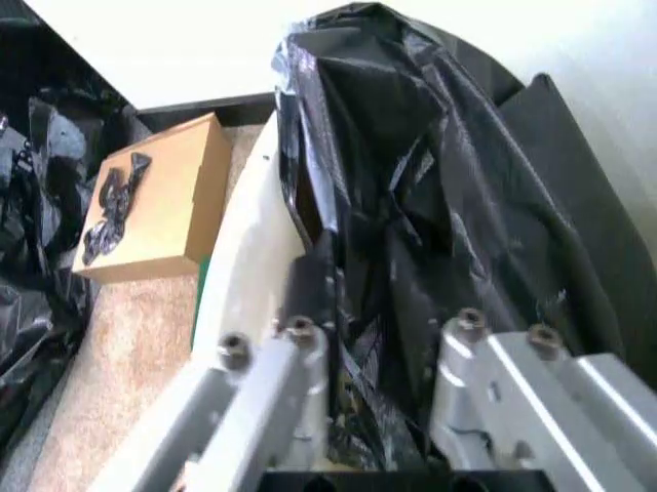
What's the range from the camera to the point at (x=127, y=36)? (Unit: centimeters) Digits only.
51.9
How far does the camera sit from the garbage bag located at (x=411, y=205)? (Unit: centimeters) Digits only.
12.9
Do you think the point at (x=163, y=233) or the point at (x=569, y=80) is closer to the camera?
point at (x=569, y=80)
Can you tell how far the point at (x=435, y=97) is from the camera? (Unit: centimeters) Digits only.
12.8
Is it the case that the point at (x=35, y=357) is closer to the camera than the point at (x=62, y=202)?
Yes
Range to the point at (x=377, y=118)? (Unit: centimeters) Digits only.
12.7
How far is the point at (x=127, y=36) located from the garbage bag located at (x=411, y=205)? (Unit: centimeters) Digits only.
56.9
